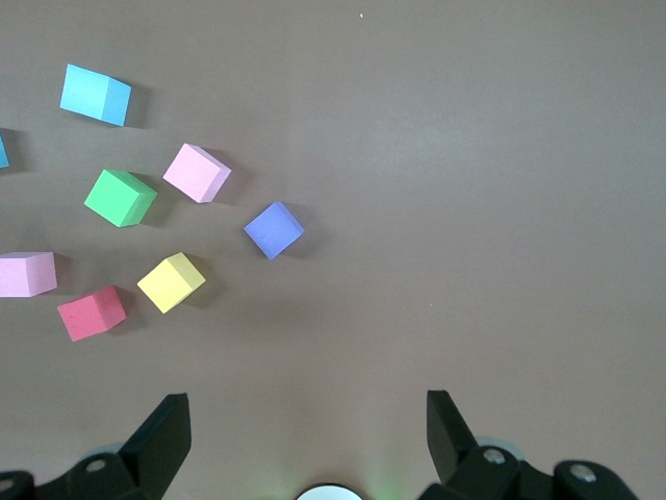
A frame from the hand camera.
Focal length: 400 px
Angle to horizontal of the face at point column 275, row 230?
2°
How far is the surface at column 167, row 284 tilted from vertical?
90°
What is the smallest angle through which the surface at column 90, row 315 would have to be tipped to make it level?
1°
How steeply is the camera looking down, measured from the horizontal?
81°
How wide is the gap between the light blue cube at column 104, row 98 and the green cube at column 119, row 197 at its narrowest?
68 millimeters
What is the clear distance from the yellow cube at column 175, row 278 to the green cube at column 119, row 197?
72 millimeters
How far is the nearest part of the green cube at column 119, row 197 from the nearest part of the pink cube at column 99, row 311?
109 millimeters
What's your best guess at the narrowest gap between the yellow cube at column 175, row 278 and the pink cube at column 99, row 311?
66 millimeters
